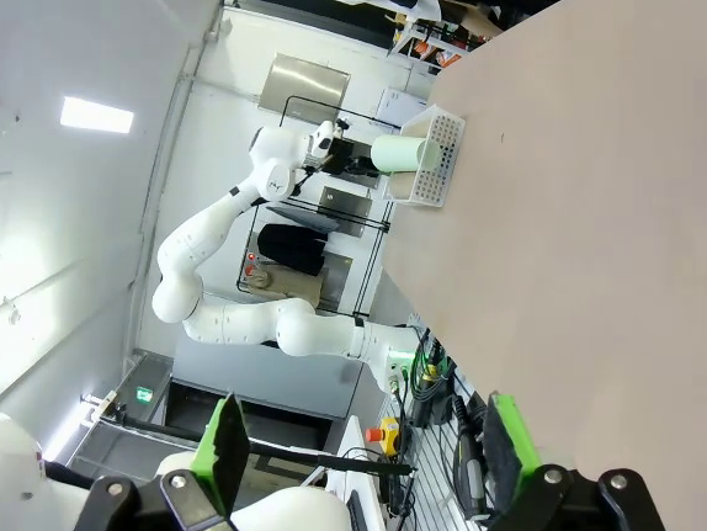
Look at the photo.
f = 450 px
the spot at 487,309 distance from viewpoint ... 24 inches
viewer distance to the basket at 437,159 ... 33 inches
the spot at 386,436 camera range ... 42 inches
